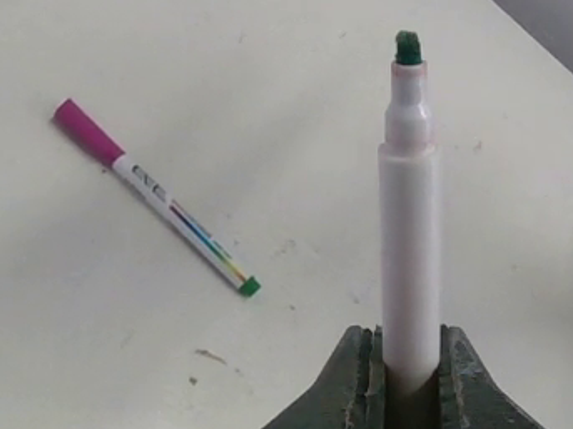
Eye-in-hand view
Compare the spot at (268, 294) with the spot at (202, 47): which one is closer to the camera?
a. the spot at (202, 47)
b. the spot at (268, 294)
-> b
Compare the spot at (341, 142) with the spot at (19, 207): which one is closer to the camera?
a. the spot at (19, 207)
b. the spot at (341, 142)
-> a
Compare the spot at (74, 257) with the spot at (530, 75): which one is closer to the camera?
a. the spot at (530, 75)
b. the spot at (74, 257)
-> b
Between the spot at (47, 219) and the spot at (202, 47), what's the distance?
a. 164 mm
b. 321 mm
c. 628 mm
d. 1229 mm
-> a
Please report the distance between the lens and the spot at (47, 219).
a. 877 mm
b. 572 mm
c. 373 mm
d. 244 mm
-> c
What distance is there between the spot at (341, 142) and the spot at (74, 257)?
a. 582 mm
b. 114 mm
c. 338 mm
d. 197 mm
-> d
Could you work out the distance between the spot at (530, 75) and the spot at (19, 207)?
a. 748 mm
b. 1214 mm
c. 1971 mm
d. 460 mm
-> d
